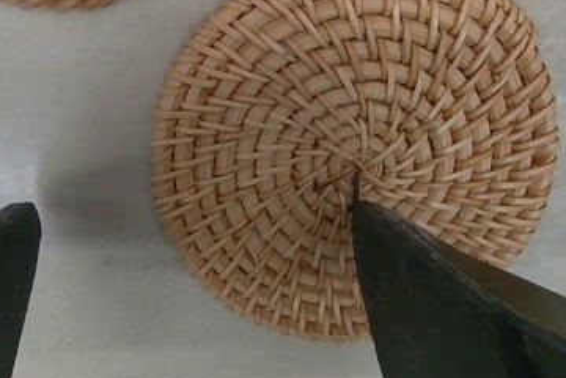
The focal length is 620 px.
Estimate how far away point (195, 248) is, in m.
0.16
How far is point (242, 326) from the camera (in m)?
0.17
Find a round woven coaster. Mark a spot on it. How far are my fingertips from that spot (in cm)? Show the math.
Where the fingertips would meet: pixel (195, 218), depth: about 14.9 cm
Round woven coaster: pixel (389, 70), depth: about 13.9 cm
Forward = object depth - fingertip depth = 13.9 - 14.9 = -1.0 cm
Right of the fingertips: about 4.4 cm
Down from the fingertips: about -3.4 cm
Straight-line distance = sqrt(forward^2 + right^2 + down^2) = sqrt((-1.0)^2 + 4.4^2 + (-3.4)^2) = 5.6 cm
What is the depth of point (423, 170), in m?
0.15
